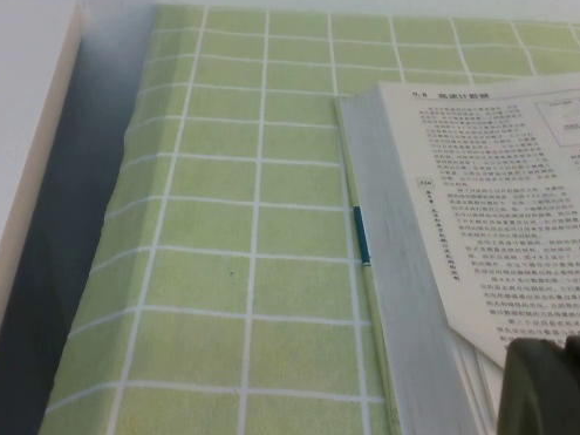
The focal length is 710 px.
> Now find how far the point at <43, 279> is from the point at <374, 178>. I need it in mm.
It comes to 503 mm.
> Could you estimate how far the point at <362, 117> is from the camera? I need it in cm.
Around 43.4 cm.
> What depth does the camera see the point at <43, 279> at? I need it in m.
That's 0.772 m.
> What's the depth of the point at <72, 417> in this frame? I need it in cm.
Estimated at 28.2 cm.
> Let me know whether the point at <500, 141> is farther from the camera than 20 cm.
Yes.
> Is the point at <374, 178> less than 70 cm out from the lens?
Yes.
